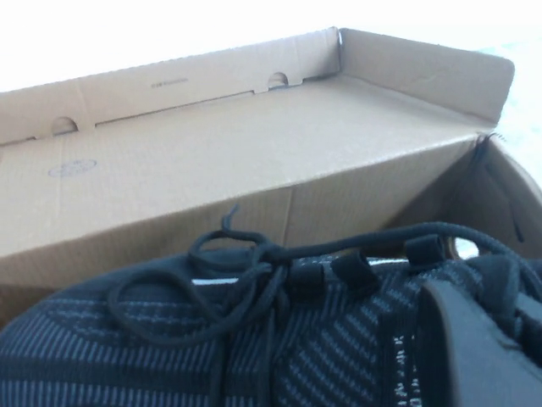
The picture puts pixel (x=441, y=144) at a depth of 31.8 cm.
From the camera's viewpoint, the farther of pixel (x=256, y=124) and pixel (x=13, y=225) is pixel (x=256, y=124).
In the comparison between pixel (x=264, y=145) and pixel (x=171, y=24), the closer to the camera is pixel (x=264, y=145).
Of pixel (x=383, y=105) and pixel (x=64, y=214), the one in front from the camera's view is pixel (x=64, y=214).
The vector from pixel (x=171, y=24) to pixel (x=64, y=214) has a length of 21.3 cm.
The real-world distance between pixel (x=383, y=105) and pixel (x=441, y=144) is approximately 8.7 cm.
